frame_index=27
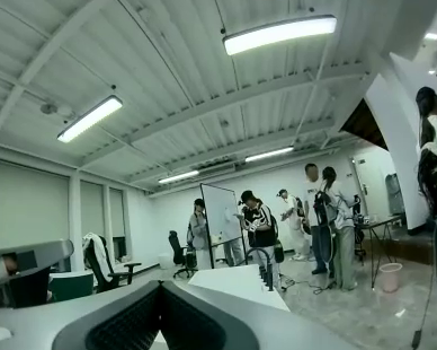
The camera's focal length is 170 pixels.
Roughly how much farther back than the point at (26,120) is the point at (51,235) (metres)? Around 0.61 meters.
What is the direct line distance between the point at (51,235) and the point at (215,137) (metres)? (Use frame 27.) Around 3.87 meters.
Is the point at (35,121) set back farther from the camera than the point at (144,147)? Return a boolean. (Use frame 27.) False
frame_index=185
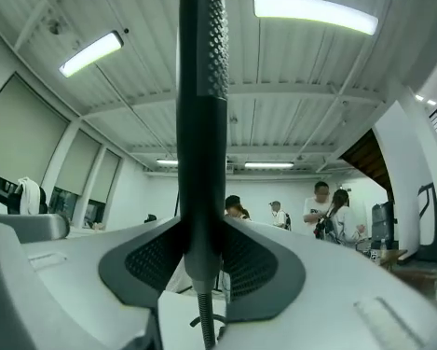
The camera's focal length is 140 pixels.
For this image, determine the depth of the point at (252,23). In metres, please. Around 0.86 meters.
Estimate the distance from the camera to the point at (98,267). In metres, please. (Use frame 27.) Around 1.35 meters.
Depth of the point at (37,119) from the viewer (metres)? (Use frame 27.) Around 1.51 meters.
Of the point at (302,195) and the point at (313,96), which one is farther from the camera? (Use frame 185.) The point at (302,195).
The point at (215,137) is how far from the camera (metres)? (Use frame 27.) Around 3.62 meters.
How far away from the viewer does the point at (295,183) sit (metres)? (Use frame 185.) Around 4.18 meters.
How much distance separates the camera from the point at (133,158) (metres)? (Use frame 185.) Around 3.96 meters.
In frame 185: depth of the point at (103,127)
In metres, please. Around 2.56 meters.
